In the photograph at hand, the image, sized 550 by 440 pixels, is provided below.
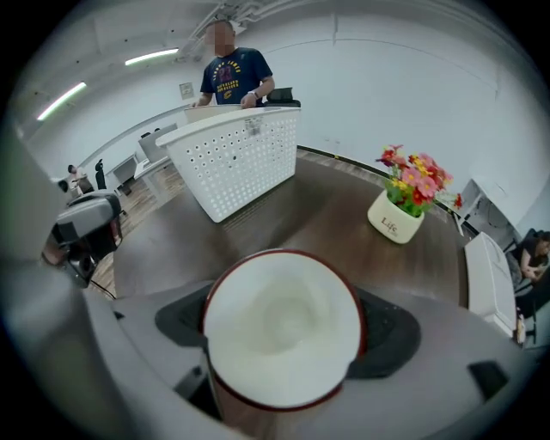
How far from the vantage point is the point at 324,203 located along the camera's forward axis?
1.120 ft

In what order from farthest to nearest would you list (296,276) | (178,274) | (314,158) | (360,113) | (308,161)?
(314,158) → (360,113) → (308,161) → (178,274) → (296,276)

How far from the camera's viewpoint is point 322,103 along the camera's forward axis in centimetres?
178.4

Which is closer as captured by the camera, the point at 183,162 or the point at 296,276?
the point at 296,276

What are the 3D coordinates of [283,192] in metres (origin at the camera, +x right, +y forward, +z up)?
(0.008, 0.376, 0.076)

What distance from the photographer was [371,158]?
1890 millimetres

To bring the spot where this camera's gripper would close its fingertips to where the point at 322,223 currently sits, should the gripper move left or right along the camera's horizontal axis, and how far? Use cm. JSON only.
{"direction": "right", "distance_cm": 10.6}

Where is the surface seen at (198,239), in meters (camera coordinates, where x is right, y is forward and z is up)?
(-0.201, 0.283, -0.050)

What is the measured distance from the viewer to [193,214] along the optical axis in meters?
0.338

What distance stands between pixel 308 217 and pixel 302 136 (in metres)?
2.820

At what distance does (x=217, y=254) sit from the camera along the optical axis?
25.6 centimetres

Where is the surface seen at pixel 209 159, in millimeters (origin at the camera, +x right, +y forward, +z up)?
(-129, 206, 108)

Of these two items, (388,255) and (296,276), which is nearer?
(296,276)

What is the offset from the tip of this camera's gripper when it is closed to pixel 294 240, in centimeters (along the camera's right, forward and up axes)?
(3.6, 16.5, 0.7)

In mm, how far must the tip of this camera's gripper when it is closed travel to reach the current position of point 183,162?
223

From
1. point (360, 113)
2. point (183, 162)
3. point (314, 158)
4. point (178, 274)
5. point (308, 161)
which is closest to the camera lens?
point (183, 162)

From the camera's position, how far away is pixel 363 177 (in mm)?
1867

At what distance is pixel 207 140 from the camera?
0.183 metres

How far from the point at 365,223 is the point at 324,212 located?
108 mm

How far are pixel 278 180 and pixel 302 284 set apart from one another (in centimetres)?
35.4

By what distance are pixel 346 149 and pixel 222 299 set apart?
2739 mm

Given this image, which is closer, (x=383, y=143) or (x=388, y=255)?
(x=388, y=255)

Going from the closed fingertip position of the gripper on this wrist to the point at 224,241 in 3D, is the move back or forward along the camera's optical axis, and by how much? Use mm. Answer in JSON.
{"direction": "forward", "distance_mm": 170}

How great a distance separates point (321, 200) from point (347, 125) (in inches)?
93.23

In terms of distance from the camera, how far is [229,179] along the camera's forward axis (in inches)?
10.30

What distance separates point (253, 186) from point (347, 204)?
258 millimetres

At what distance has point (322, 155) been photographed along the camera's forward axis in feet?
7.949
